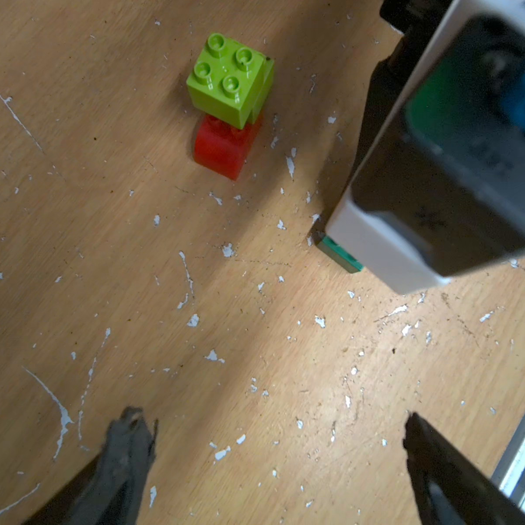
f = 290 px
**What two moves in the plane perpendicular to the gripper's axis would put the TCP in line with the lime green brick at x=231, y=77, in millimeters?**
left by 21 mm / up by 101 mm

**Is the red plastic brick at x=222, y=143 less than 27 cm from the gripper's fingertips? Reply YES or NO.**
YES

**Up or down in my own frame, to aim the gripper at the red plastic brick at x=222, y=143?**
up

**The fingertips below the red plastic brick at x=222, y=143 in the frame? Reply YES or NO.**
YES

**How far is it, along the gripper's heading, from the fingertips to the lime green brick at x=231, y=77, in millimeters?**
approximately 115 mm

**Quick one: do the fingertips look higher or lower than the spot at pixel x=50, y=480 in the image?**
higher

